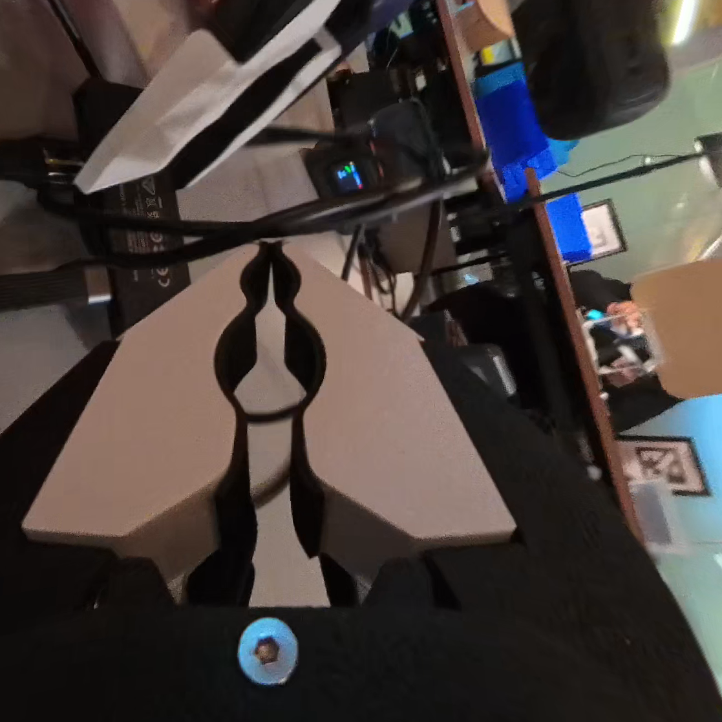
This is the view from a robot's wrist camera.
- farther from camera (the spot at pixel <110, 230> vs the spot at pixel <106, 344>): The spot at pixel <110, 230>
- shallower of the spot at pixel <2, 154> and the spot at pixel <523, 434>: The spot at pixel <523, 434>
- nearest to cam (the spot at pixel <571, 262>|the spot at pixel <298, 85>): The spot at pixel <298, 85>
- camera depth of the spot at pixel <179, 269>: 19 cm
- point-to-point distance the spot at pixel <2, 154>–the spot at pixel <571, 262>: 227 cm
